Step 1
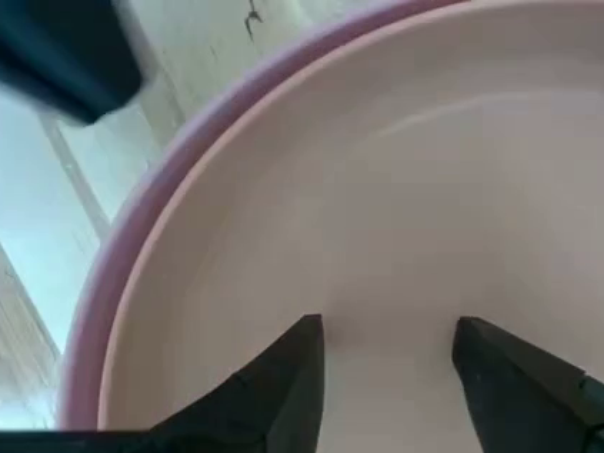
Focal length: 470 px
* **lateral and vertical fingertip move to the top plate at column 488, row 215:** right by 2.5 cm / up by 2.4 cm
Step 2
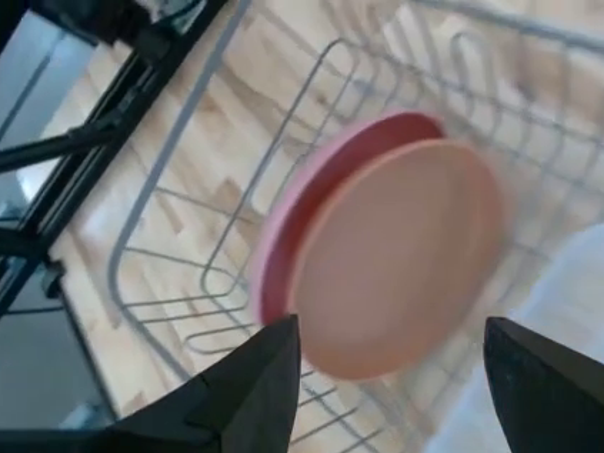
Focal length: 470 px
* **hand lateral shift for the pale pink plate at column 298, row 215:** left by 4.1 cm
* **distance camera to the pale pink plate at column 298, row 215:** 25.6 cm
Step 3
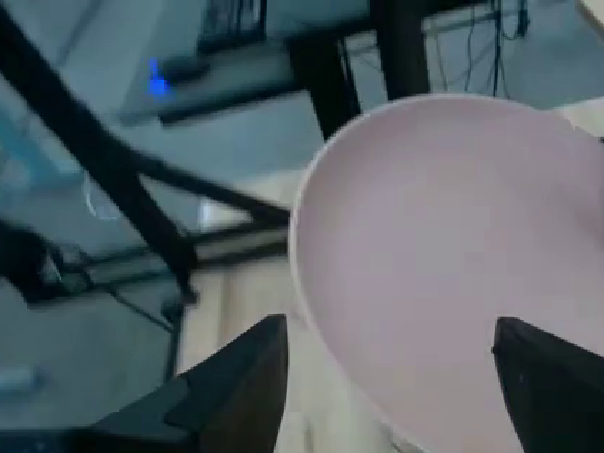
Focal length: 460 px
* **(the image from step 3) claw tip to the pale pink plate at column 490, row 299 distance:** 13.8 cm
